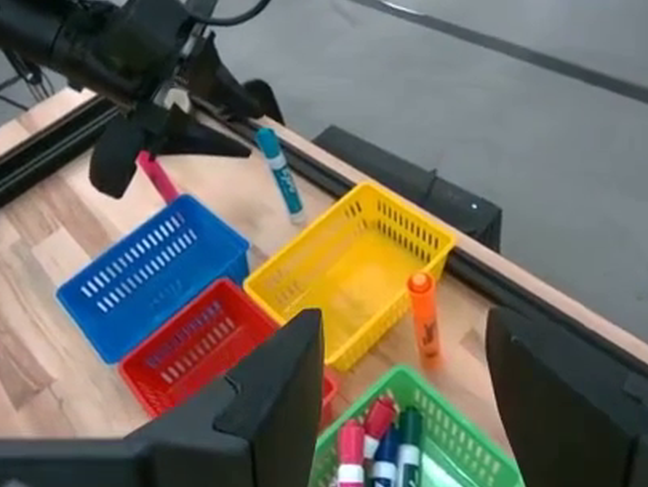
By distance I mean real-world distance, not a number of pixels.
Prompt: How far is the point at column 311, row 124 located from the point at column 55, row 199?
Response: Close to 143 centimetres.

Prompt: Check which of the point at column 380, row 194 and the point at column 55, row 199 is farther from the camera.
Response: The point at column 55, row 199 is more distant.

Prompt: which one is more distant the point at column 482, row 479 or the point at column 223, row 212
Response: Looks like the point at column 223, row 212.

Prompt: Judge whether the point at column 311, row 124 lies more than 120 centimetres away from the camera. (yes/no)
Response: yes

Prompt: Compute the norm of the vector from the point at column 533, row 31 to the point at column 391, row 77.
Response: 63 centimetres or so.

